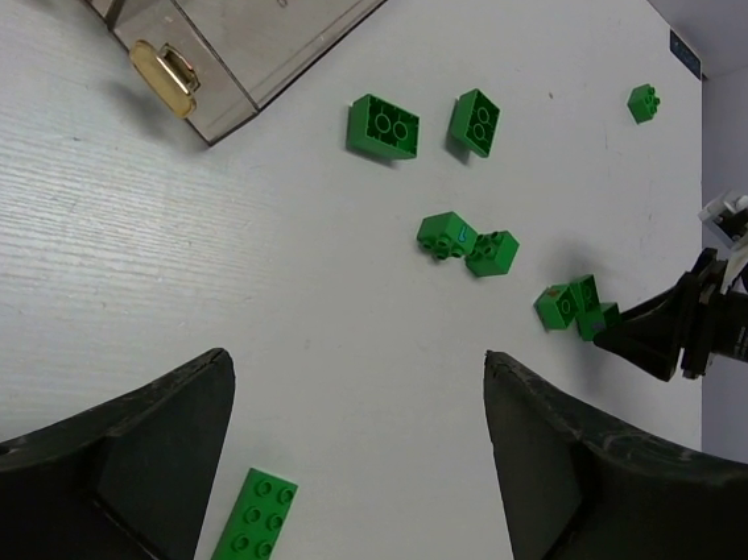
<question>Would moving the lime green lego seen at column 260, row 510 leftward in the camera view bring it horizontally closer to the lime green brick seen at column 492, row 256?</question>
<answer>No</answer>
<question>Suppose the lime green brick seen at column 492, row 256 is dragged straight away from the lime green lego seen at column 260, row 510. Which way does it move in the camera's view, right or left?</question>
<answer>Right</answer>
